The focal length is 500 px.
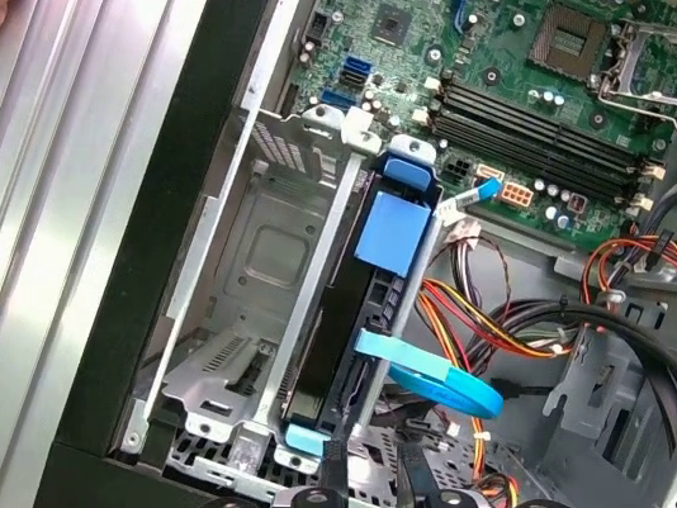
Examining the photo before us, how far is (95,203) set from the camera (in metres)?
0.346

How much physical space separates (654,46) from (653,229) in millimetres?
124

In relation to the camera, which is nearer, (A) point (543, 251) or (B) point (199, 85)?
(B) point (199, 85)

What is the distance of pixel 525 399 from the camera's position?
35.0 centimetres

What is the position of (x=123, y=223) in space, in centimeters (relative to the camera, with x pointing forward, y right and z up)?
(34.6, -14.8, 2.1)

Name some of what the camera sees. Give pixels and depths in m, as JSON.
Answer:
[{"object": "disk", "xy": [344, 343], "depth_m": 0.192}]

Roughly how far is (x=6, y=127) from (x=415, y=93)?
277 mm

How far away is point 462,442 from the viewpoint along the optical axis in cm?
33.6

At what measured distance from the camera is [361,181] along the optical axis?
7.64 inches

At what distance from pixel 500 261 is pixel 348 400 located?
7.56 inches

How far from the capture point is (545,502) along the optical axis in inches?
4.19

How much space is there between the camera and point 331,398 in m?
0.192

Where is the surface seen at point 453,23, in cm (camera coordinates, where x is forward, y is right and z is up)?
(33.1, 7.5, 15.1)

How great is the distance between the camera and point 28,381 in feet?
1.142

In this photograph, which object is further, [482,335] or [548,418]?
[548,418]

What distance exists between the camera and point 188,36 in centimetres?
34.5

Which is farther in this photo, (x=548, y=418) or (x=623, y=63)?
(x=548, y=418)

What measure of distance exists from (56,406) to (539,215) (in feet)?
1.181
